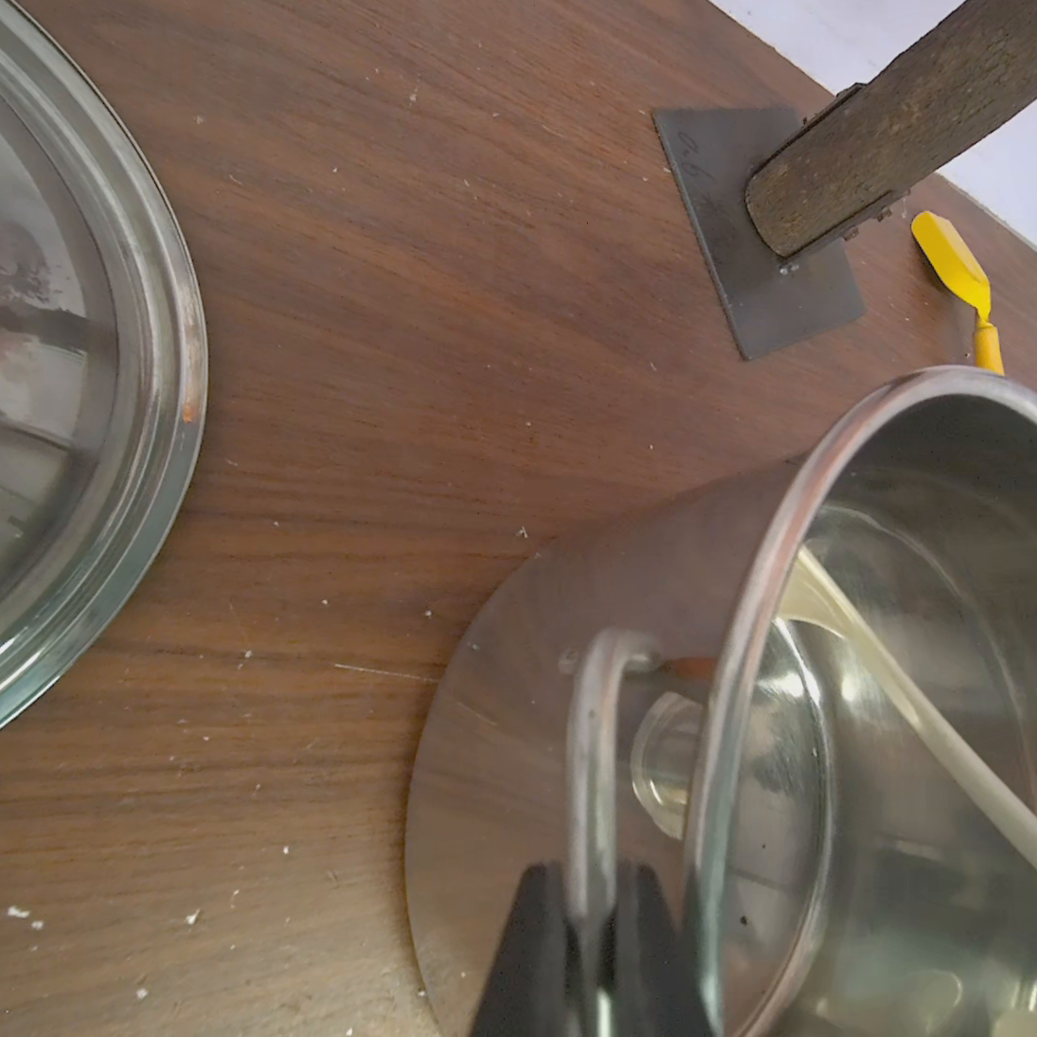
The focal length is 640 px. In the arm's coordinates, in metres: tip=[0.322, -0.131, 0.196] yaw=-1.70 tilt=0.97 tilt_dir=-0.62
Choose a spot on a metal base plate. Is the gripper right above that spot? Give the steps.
Metal base plate: at (790, 305)
Where the gripper would land: (585, 859)
Offset right in the image ≈ 0.255 m
Offset up in the image ≈ 0.272 m
Image right, in the arm's axes = (cos(yaw), sin(yaw)) = (cos(-1.70), sin(-1.70)) = (-0.129, -0.992)
Image up, in the arm's axes = (-sin(yaw), cos(yaw)) = (0.992, -0.129)
Move = offset right × image right + offset up × image up = 0.255 × (-0.129, -0.992) + 0.272 × (0.992, -0.129) = (0.237, -0.288) m
Target = tip + move = (0.322, -0.131) + (0.237, -0.288) = (0.559, -0.419) m
Length of the move = √(0.237² + (-0.288)²) = 0.373 m
Lined up (within 0.02 m)? 0.373 ≥ 0.02, so no
